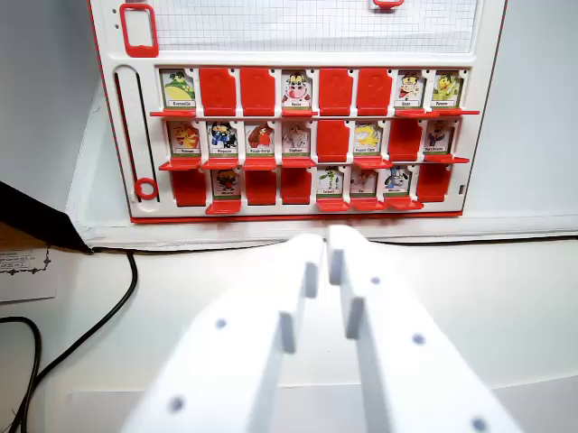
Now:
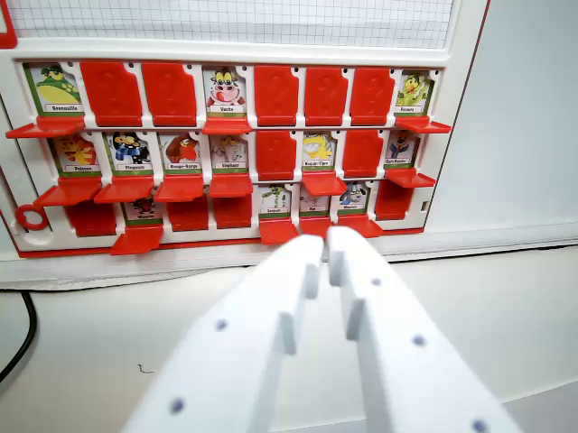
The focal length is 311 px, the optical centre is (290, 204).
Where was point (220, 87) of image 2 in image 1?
[293, 86]
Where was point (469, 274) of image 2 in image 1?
[507, 257]
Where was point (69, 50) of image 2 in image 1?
[191, 59]
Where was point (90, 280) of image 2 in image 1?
[181, 244]
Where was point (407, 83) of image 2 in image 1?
[441, 81]
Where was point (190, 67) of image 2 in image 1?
[273, 71]
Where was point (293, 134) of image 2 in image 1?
[347, 123]
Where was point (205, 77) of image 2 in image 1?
[283, 78]
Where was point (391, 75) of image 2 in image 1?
[427, 74]
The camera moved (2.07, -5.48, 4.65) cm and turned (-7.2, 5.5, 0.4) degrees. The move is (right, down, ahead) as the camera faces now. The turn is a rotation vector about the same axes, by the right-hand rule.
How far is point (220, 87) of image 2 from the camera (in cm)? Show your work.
Match in image 1: (293, 86)
Lens distortion: small
Corrected for the turn = (293, 86) rotated by (7.2, -5.5, -0.4) degrees = (261, 38)
Parallax in y = 38 - 87 = -49 px
Pixels from centre = 38 - 204 = -166 px
Depth = (focal length * move down - pixels from centre * move ahead) / parallax = (311 * (-5.48) - (-166) * 4.65) / (-49) = (-1704.28 - (-771.9)) / (-49) = -932.38 / (-49) = 19.0 cm
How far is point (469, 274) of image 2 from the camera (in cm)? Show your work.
Match in image 1: (507, 257)
Lens distortion: small
Corrected for the turn = (507, 257) rotated by (7.2, -5.5, -0.4) degrees = (463, 214)
Parallax in y = 214 - 274 = -60 px
Pixels from centre = 214 - 204 = 10 px
Depth = (focal length * move down - pixels from centre * move ahead) / parallax = (311 * (-5.48) - 10 * 4.65) / (-60) = (-1704.28 - 46.5) / (-60) = -1750.78 / (-60) = 29.2 cm
